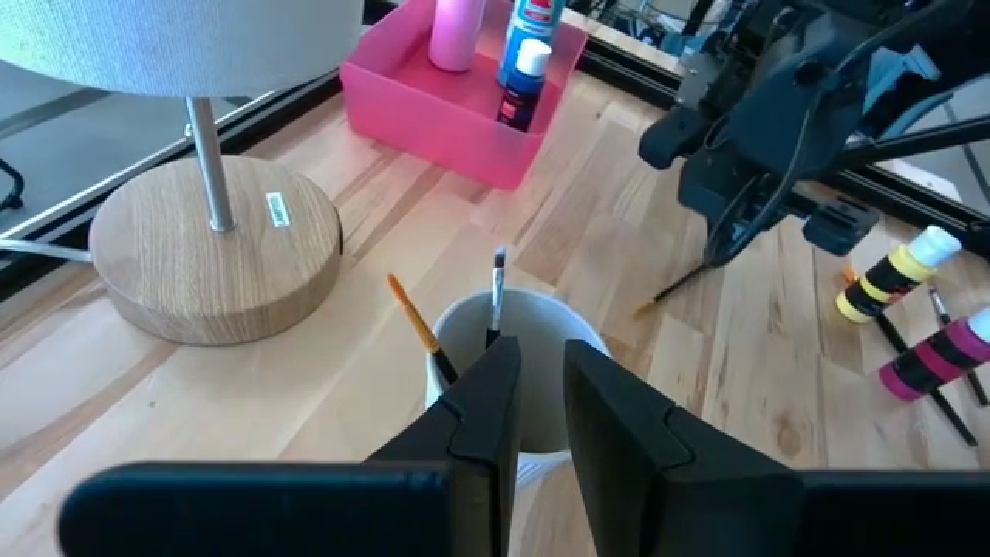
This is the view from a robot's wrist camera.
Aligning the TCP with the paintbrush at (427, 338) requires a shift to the left.
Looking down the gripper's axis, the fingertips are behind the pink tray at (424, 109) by 35 cm.
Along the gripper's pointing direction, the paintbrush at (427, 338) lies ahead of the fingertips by 8 cm.
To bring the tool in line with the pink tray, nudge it left.
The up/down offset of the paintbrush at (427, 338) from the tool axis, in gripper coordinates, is 3 cm down.
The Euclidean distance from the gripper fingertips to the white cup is 14 cm.
